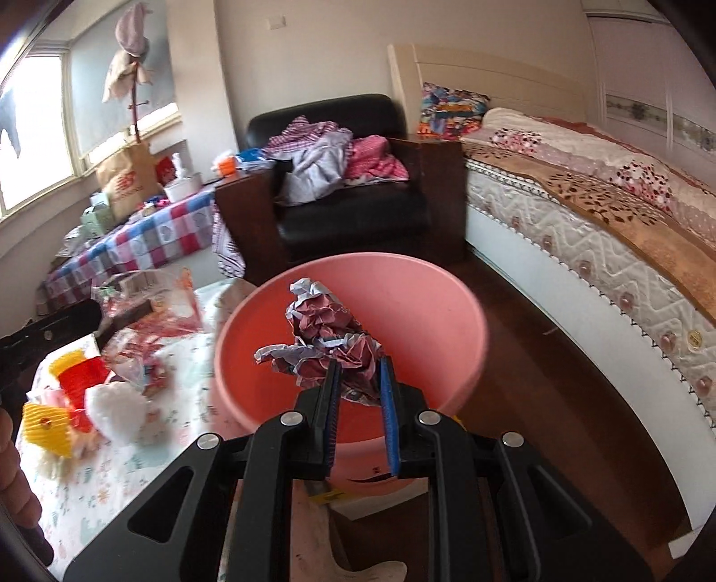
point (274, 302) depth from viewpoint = 28.3 cm.
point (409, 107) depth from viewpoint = 124.6 cm.
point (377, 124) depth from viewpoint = 124.3 cm.
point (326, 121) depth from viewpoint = 115.6 cm.
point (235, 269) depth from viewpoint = 93.4 cm.
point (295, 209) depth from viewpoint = 95.3 cm.
